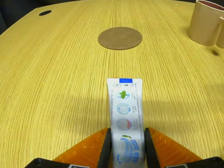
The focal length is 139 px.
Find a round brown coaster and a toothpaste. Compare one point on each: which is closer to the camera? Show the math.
Round brown coaster: pixel (120, 38), depth ~ 28.3 cm
Toothpaste: pixel (126, 124), depth ~ 12.8 cm
Comparison: 12.8 < 28.3
Answer: toothpaste
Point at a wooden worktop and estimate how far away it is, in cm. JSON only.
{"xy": [35, 90], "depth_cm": 19.0}
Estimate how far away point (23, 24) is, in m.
0.373
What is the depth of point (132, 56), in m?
0.246
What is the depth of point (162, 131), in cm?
15.5
